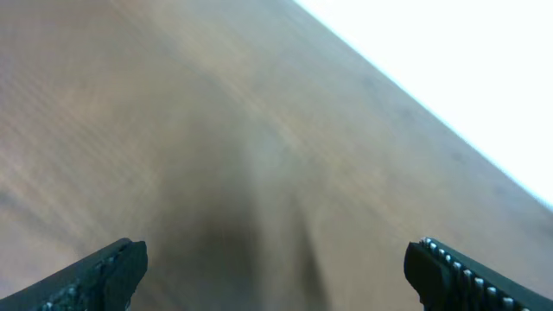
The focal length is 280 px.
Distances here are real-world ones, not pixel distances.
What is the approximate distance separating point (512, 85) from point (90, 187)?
23.95 inches

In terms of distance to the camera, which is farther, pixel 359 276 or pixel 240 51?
pixel 240 51

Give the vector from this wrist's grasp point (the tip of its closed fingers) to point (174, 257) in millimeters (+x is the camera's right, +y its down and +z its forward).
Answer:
(-66, 31, 83)

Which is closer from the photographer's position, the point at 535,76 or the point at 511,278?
the point at 511,278

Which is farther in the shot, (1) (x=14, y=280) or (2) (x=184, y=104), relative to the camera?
(2) (x=184, y=104)

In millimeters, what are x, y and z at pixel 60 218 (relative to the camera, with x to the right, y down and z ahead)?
(-127, 36, 161)

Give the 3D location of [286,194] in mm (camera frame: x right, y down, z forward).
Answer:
(7, 34, 250)

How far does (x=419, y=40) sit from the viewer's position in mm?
494

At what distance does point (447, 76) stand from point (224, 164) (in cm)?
46.6

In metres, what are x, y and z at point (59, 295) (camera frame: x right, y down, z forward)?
(-0.048, 0.030, 0.060)

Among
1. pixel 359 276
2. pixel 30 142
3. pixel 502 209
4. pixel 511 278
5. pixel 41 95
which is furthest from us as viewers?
pixel 502 209

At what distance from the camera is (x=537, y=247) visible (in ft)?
1.39

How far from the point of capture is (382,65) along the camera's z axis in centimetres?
54.3

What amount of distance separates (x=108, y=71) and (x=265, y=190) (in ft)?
0.55

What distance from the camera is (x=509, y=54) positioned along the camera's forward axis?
1.473 ft

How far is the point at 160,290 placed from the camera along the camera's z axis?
164mm

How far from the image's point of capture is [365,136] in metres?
0.37

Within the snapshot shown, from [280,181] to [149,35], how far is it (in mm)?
200

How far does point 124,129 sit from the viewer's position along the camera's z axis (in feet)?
0.70

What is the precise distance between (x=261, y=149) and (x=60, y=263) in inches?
6.64

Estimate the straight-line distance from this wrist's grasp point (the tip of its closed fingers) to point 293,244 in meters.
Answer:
0.14

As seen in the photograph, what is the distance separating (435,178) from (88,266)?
424mm

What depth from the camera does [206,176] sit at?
223 millimetres

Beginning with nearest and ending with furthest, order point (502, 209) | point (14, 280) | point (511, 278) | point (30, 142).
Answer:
point (14, 280) < point (30, 142) < point (511, 278) < point (502, 209)

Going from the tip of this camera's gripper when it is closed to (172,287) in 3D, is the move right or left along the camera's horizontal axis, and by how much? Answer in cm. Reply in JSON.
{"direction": "left", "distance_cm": 6.3}

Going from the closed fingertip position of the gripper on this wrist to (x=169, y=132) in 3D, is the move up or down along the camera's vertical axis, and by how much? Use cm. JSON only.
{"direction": "up", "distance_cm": 5.3}

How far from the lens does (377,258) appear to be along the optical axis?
0.26 metres
